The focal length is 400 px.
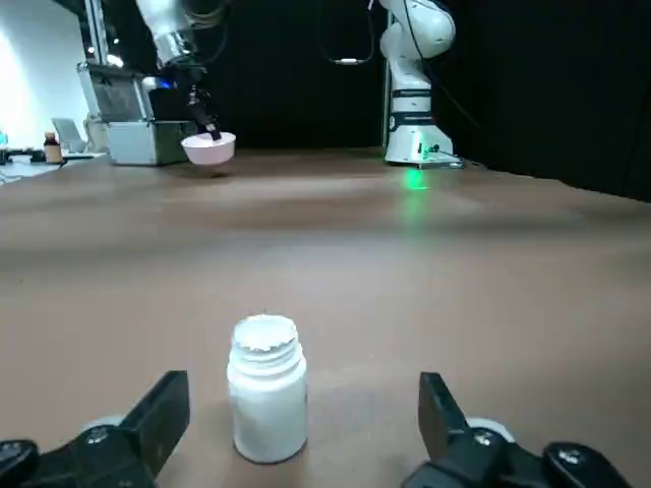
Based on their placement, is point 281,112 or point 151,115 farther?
point 281,112

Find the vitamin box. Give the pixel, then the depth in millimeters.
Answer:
(269,391), 152 millimeters

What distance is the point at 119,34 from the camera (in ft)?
4.75

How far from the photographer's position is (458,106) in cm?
112.0

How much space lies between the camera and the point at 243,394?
154 mm

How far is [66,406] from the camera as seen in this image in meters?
0.20

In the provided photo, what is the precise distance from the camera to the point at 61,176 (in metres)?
0.93

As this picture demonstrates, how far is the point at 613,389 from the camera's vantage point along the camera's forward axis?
0.684ft

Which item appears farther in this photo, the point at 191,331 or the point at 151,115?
the point at 151,115

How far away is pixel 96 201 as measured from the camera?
0.66 meters

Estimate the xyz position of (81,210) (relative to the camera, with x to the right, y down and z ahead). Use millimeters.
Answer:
(-377, -59, 601)

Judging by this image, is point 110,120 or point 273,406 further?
point 110,120

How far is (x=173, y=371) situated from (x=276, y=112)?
5.433 feet

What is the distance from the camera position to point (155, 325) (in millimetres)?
272

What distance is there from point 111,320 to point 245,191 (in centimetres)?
49.7

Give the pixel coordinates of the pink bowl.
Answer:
[209,149]

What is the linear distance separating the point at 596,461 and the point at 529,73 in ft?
3.32

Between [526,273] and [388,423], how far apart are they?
24.3 cm

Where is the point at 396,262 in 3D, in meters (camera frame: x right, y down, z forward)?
(0.068, 0.013, 0.389)
